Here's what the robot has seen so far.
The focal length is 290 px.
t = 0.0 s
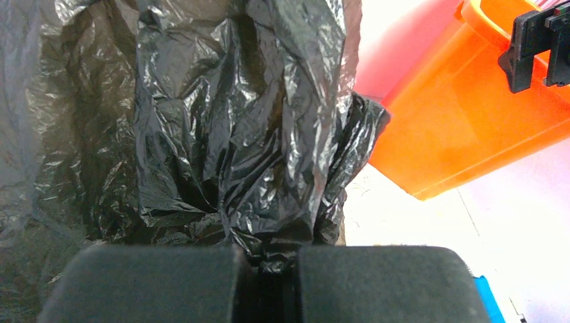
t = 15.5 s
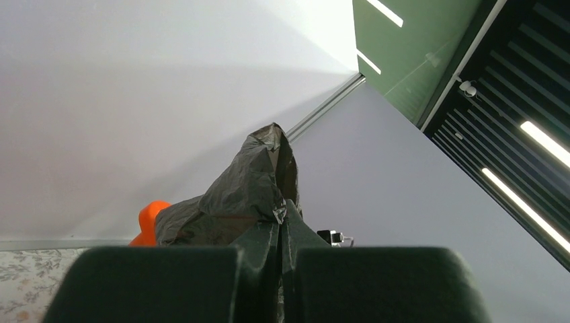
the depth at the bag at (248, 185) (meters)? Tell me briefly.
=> Around 0.123m.
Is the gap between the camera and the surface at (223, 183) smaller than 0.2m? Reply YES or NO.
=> YES
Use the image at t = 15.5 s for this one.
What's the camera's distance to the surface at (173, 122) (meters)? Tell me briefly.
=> Depth: 0.644m.
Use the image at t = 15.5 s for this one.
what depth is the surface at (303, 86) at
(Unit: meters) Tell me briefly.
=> It's roughly 0.868m from the lens.
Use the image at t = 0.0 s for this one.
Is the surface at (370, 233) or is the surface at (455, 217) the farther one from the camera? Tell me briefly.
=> The surface at (455, 217), it's more distant.
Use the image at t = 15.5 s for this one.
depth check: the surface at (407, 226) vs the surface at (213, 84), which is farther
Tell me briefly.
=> The surface at (407, 226), I'd say.
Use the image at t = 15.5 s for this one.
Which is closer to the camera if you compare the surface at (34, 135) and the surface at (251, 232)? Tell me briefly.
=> The surface at (251, 232) sits closer.
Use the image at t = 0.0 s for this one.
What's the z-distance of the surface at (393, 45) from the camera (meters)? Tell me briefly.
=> 0.720m.
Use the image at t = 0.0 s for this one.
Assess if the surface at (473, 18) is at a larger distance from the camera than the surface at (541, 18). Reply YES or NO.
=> YES
